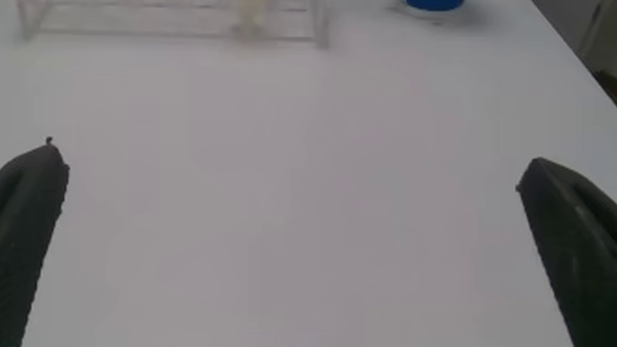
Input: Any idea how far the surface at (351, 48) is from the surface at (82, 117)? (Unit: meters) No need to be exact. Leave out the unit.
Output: 0.21
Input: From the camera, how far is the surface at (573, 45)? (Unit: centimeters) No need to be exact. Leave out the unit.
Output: 166
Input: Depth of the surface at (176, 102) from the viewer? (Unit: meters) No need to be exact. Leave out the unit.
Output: 0.40
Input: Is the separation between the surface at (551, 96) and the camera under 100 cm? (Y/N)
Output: Y.
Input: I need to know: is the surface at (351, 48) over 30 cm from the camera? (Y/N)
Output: Y.
